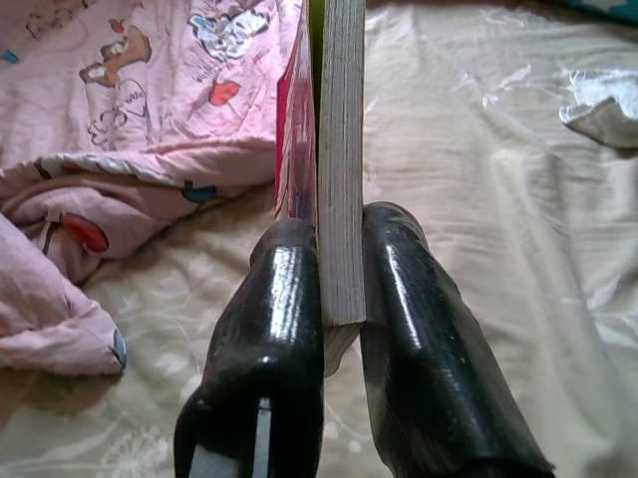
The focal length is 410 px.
farther object (pixel 426,73 | pixel 79,438): pixel 426,73
pixel 441,142 camera depth: 53.3 centimeters
camera depth of pixel 387,230: 7.7 centimeters
pixel 79,438–pixel 66,414 distance: 2.8 centimeters
